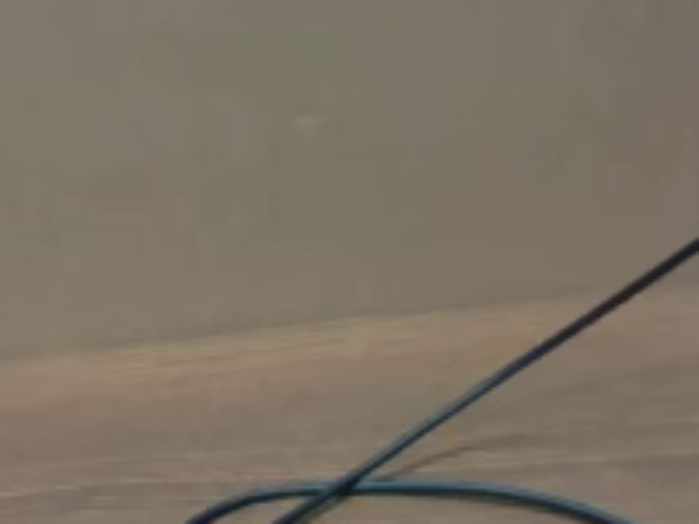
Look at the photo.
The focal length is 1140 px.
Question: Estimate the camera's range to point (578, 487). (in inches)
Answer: Close to 18.4 inches.

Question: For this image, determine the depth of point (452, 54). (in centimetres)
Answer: Looks like 60.3 centimetres.

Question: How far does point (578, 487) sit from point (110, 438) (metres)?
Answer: My estimate is 0.210 metres.

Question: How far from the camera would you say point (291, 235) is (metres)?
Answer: About 0.626 metres from the camera.

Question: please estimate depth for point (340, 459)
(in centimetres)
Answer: The camera is 49.9 centimetres from point (340, 459).

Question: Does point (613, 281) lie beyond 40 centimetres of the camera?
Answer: Yes.

